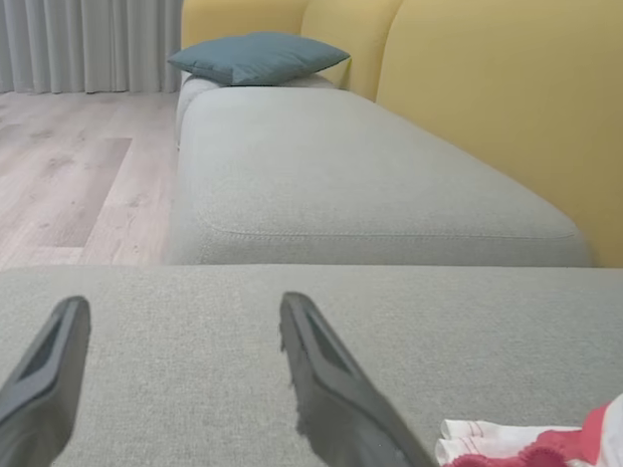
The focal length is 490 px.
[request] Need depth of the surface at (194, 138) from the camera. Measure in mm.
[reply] 1083
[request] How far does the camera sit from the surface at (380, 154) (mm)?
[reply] 893
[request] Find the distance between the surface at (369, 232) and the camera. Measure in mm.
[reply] 675
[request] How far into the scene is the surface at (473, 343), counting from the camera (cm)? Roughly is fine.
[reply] 38
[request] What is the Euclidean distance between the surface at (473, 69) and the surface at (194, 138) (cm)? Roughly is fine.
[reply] 60
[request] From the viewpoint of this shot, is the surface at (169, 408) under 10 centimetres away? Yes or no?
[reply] no
